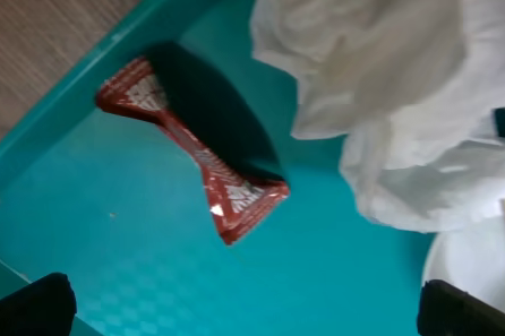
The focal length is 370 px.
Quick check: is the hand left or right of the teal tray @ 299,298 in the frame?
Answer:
left
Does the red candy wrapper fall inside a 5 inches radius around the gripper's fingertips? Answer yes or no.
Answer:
yes
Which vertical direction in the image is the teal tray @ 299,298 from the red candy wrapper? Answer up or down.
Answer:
down
